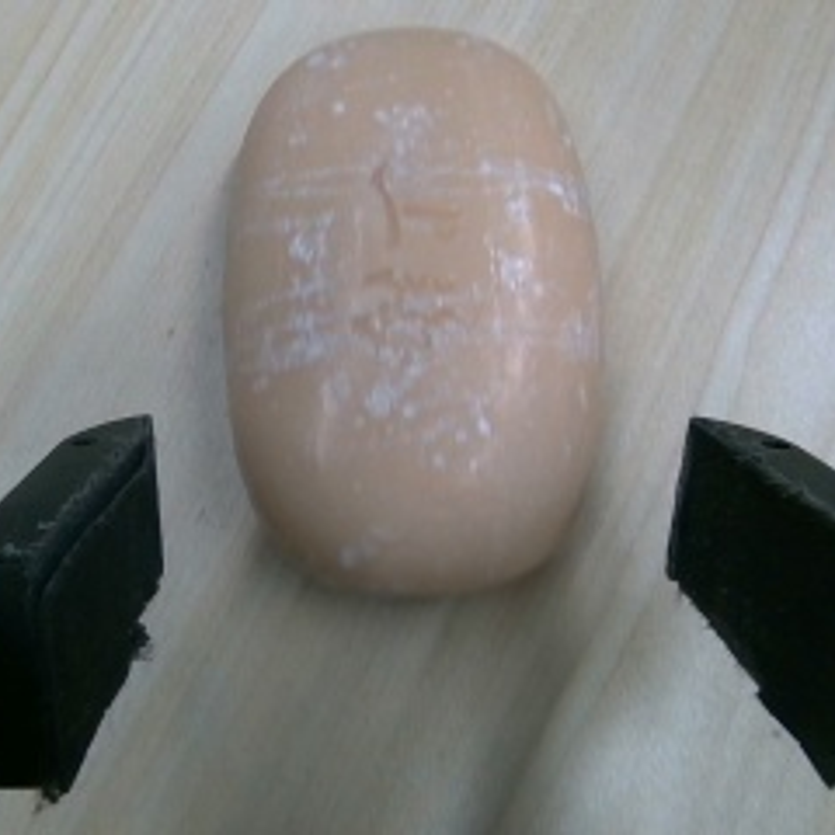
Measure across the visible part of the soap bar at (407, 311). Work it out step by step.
Actual span ~ 5.6 cm
Opposite edges: (224, 311), (596, 311)
Apparent span = 596 - 224 = 372 px
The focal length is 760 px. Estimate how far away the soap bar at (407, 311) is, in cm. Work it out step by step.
Distance from the camera = focal length * actual span / apparent span = 760 * 5.6 / 372 = 11.4 cm
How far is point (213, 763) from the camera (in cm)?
12.3
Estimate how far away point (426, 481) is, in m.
0.103
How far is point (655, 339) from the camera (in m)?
0.132
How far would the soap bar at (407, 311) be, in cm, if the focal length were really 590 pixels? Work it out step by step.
Distance from the camera = focal length * actual span / apparent span = 590 * 5.6 / 372 = 8.9 cm
